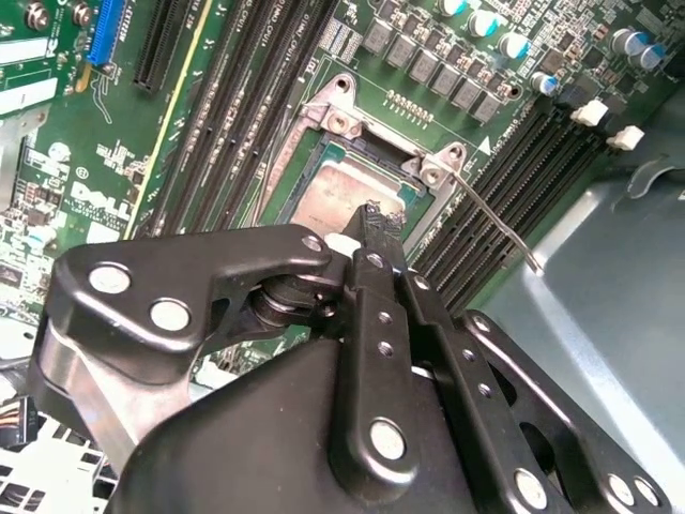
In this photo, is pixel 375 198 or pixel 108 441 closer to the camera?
pixel 108 441

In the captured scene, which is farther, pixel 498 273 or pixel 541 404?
pixel 498 273

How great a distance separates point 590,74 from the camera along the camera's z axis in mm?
167

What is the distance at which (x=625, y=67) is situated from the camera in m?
0.166

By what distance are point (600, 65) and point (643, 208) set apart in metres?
0.059

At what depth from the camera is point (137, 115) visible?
0.567ft

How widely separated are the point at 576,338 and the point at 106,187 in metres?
0.210

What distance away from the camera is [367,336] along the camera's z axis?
0.280 ft

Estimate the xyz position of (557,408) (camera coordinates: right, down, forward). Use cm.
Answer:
(5.2, 3.7, 10.1)

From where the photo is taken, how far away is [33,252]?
20.5 centimetres

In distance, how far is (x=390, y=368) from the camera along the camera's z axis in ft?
0.261

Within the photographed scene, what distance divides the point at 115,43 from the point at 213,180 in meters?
0.062

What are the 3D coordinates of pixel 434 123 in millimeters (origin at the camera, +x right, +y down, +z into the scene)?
(39, -54, 176)

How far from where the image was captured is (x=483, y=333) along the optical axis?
119mm

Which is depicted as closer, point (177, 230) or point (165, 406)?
point (165, 406)

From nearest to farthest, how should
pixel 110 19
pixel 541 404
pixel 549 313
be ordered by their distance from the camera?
pixel 541 404, pixel 110 19, pixel 549 313

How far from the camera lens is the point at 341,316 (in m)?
0.105

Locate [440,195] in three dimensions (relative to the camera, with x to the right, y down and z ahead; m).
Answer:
(0.045, -0.026, 0.191)

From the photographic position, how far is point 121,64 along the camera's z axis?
0.163 metres

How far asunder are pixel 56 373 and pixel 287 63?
5.25 inches

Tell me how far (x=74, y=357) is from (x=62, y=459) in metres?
0.234

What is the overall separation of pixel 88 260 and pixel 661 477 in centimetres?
15.8

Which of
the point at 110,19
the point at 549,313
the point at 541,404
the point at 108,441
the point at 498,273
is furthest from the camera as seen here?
the point at 498,273
